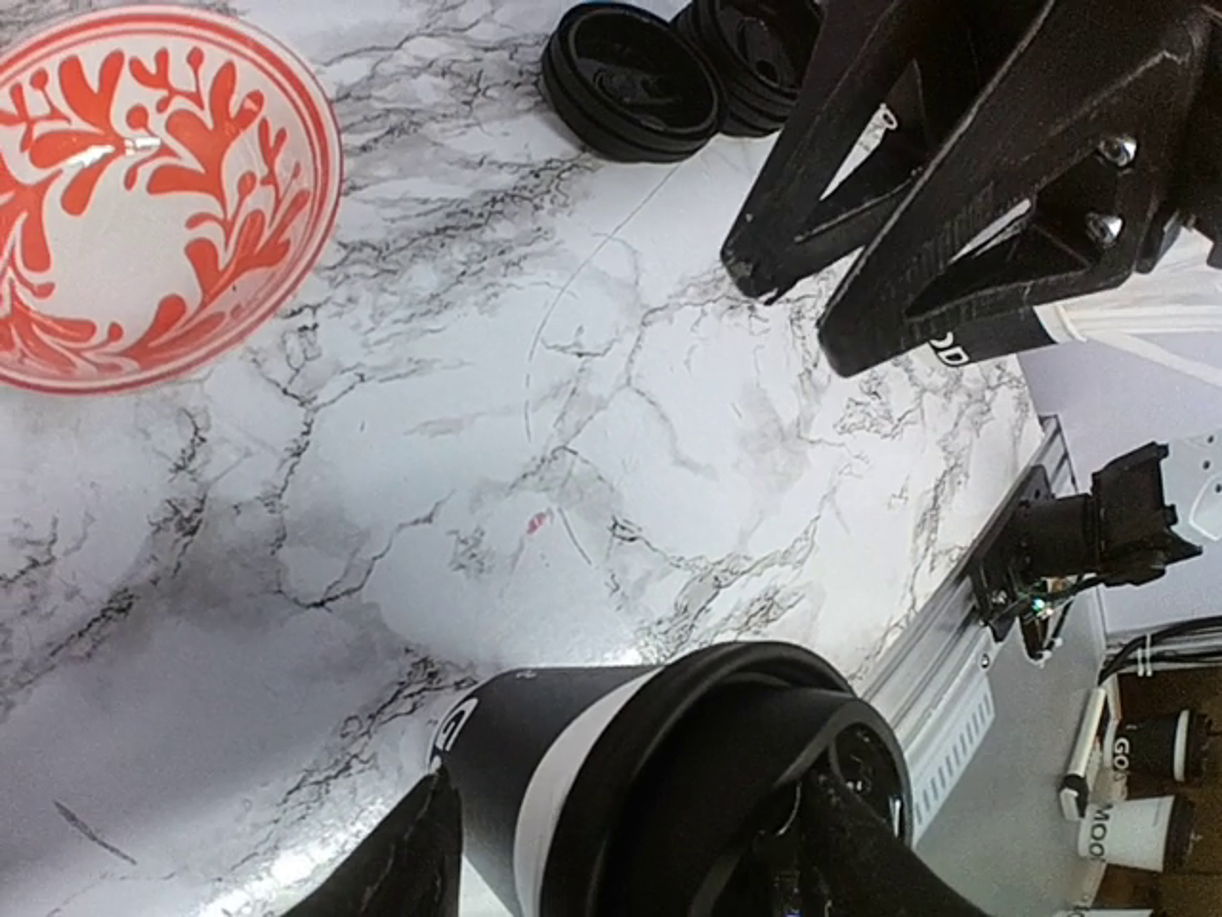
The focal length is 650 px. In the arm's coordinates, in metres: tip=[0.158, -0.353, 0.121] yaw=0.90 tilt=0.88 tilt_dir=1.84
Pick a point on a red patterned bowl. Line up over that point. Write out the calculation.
Red patterned bowl: pixel (172, 161)
Going straight down, the gripper lands at: (629, 807)
Offset right in the image: about -0.103 m
Offset up in the image: about 0.158 m
Image right, in the arm's axes = (cos(yaw), sin(yaw)) = (cos(0.90), sin(0.90)) = (0.622, 0.783)
Image up, in the arm's axes = (-sin(yaw), cos(yaw)) = (-0.783, 0.622)
Move = offset right * image right + offset up * image up = -0.103 * (0.622, 0.783) + 0.158 * (-0.783, 0.622) = (-0.188, 0.018) m
New position = tip + move = (0.158, -0.353) + (-0.188, 0.018) = (-0.030, -0.335) m
Distance to move = sqrt((-0.188)^2 + 0.018^2) = 0.189 m
Lined up to begin with (within 0.02 m)? 0.189 >= 0.02, so no
